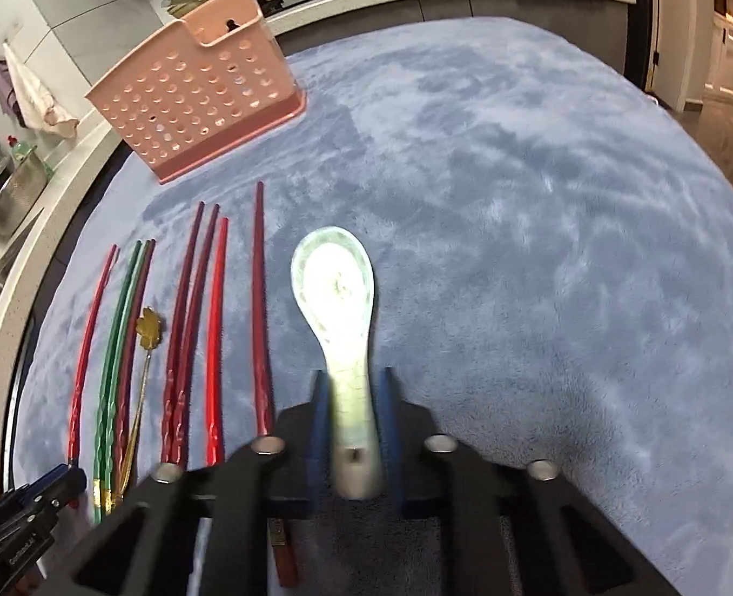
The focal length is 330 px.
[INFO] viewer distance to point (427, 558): 0.09 m
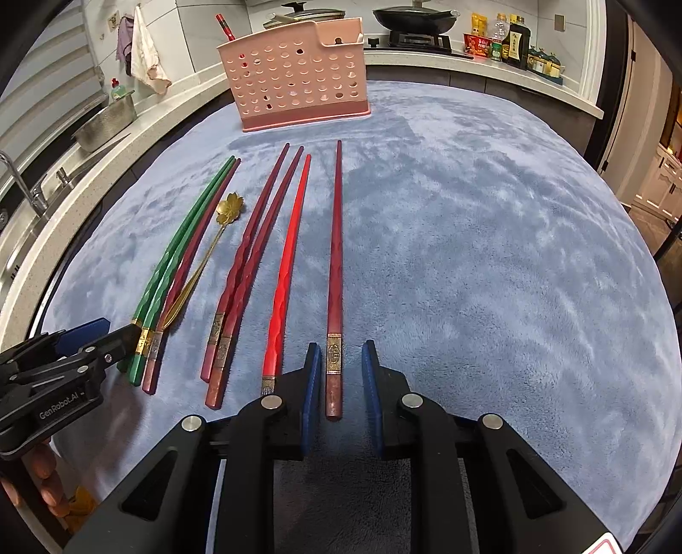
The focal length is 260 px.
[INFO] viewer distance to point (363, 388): 0.11 m
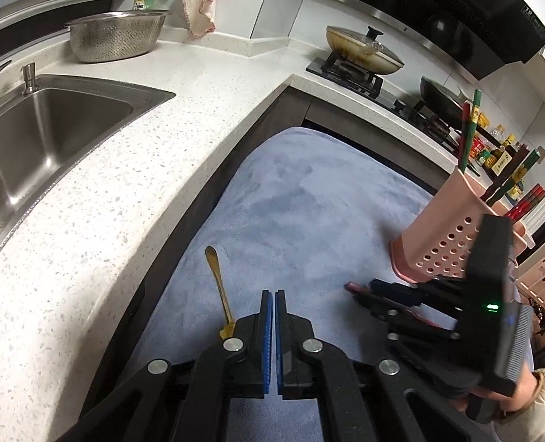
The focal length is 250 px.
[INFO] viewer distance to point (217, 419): 0.05 m
